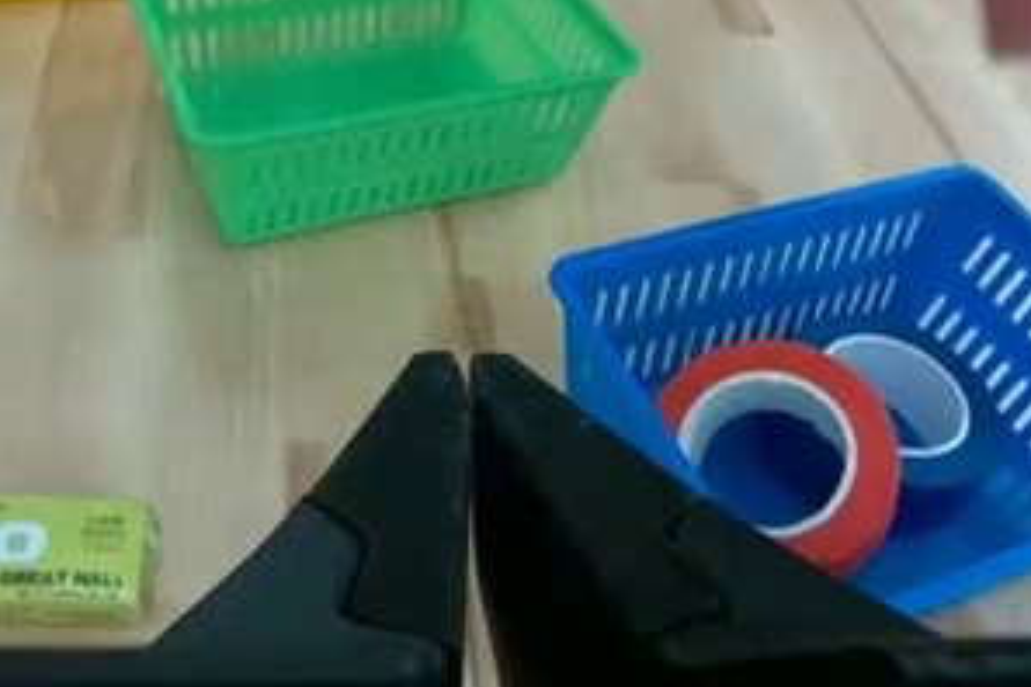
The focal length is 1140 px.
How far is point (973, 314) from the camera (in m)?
0.348
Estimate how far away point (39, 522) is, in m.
0.280
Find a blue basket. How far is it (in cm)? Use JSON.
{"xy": [914, 258], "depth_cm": 35.6}
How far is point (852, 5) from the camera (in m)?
0.522
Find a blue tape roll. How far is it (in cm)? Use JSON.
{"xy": [945, 452], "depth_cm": 31.3}
